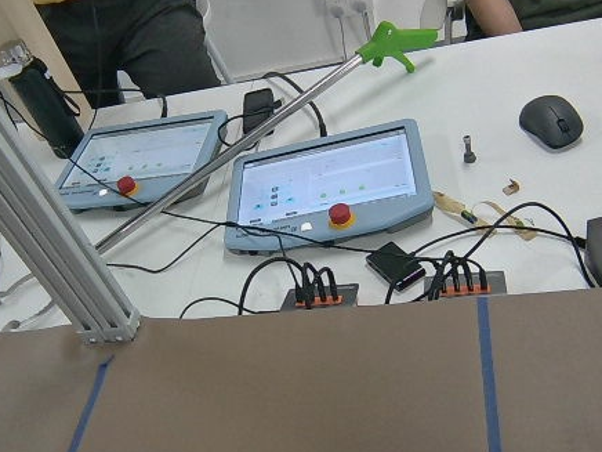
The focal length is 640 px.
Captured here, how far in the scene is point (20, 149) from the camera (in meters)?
0.548

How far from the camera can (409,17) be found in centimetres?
243.9

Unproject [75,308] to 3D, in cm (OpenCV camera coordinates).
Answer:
(-23.8, 8.7, 66.8)

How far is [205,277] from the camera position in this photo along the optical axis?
0.903m

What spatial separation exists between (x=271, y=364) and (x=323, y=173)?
397mm

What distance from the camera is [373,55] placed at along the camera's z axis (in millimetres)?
1075

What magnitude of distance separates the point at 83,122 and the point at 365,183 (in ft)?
2.211

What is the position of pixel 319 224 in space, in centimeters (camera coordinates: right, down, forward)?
(2.5, -0.2, 87.5)

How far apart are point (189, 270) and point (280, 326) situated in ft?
0.975

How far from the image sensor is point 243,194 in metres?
0.973

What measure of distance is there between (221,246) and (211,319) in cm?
25.8

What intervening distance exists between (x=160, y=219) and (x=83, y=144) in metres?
0.292

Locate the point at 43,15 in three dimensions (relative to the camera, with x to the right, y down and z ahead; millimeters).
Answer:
(-597, -486, 1501)

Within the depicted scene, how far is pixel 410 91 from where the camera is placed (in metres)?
1.108

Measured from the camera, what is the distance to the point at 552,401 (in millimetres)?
528

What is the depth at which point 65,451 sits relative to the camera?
0.615 meters

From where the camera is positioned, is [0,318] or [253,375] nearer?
[253,375]

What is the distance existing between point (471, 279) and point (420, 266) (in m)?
0.091

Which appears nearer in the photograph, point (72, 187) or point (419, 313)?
point (419, 313)

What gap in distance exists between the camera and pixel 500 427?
52.3 cm

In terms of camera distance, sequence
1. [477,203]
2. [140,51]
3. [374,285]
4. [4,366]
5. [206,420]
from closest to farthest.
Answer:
1. [206,420]
2. [4,366]
3. [374,285]
4. [477,203]
5. [140,51]

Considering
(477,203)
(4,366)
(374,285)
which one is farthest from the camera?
(477,203)

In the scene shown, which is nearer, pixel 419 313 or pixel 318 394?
pixel 318 394
